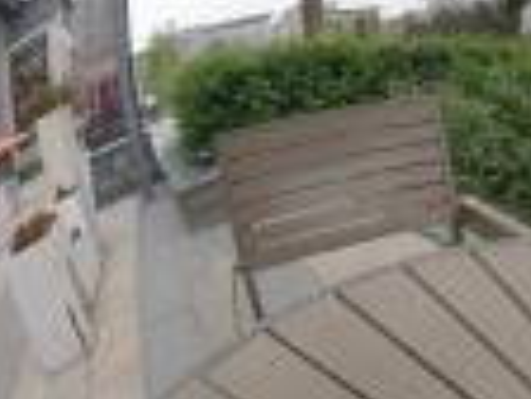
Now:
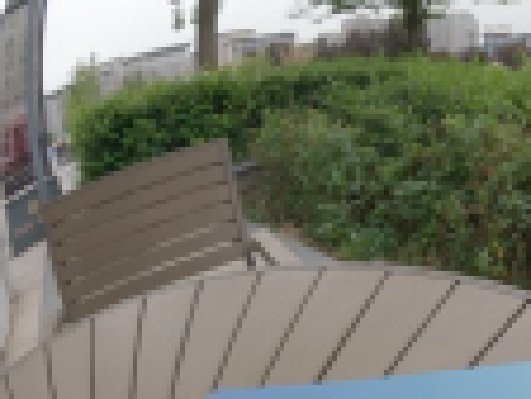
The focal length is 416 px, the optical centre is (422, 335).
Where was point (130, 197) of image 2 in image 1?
[331, 143]
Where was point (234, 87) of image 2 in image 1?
[353, 54]
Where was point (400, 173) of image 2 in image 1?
out of view
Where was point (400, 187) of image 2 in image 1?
out of view
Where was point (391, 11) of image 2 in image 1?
out of view
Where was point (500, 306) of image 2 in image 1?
out of view
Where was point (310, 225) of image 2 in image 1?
hidden
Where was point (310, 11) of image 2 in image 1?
out of view
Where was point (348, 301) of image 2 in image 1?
out of view
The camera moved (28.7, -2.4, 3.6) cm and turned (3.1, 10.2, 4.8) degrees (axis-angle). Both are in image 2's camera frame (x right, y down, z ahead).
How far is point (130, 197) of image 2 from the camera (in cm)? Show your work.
In image 1: (331, 143)
Lens distortion: too large to triangulate
Depth by eye: about 68.9 cm
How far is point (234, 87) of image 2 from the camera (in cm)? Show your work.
In image 1: (353, 54)
Lens distortion: too large to triangulate
Depth by eye: about 258.9 cm
